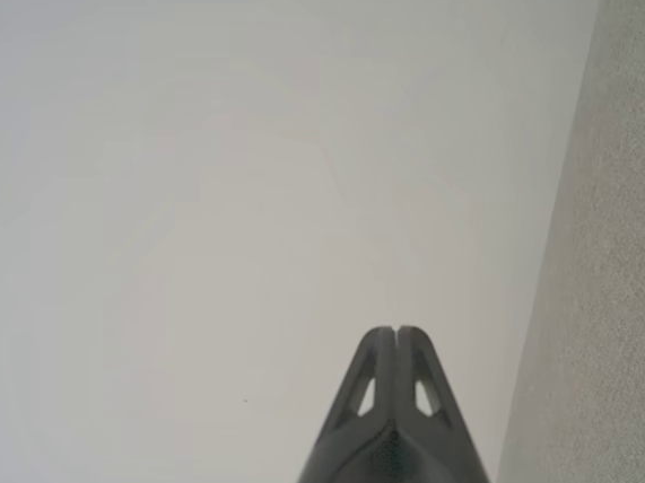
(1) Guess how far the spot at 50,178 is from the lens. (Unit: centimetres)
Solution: 61.7 cm
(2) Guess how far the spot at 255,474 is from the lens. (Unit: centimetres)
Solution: 82.4 cm
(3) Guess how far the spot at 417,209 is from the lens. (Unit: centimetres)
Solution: 62.1 cm
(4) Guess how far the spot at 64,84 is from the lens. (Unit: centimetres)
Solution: 57.0 cm
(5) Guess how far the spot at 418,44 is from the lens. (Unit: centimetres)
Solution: 54.0 cm
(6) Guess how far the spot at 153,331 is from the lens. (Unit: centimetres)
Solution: 70.6 cm
